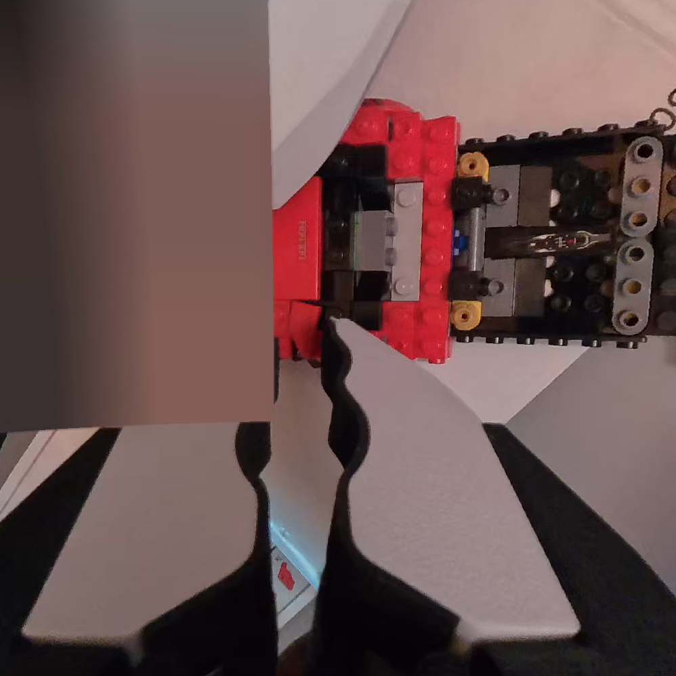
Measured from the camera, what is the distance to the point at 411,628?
2.53 inches

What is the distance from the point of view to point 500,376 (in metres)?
0.161

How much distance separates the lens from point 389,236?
152 mm

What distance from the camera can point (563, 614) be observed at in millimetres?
65

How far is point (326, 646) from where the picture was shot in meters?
0.182

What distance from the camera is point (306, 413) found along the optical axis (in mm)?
182

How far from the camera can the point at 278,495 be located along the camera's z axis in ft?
0.610

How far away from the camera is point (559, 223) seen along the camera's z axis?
15.3 cm

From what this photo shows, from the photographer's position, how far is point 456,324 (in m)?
0.153
